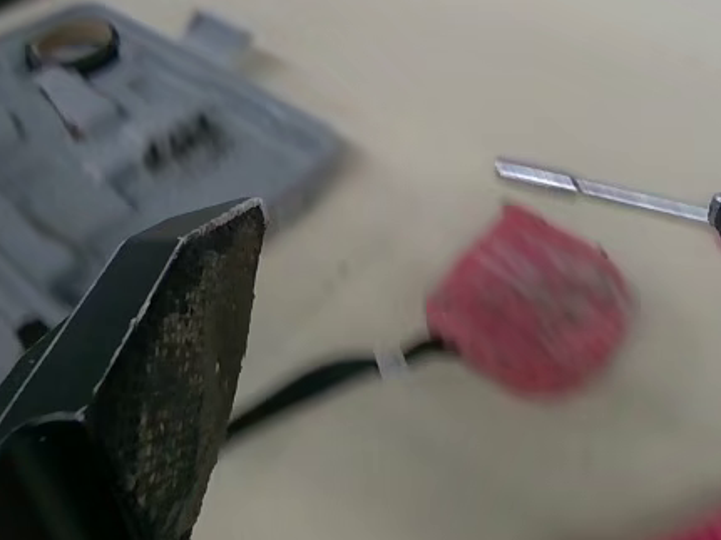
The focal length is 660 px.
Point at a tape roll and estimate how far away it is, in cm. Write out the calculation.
Pixel: (82, 45)
Endpoints: (25, 53), (120, 43)
Size in pixels = sqrt((120 - 25)^2 + (53 - 43)^2) = 96 px
True size: about 4.5 cm
Distance from the camera = focal length * true size / size in pixels = 660 * 4.5 / 96 = 30.9 cm
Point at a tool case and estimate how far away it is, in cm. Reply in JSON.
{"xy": [15, 203], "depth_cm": 24.4}
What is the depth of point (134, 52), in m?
0.31
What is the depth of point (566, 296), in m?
0.20
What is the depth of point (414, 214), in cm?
24.3
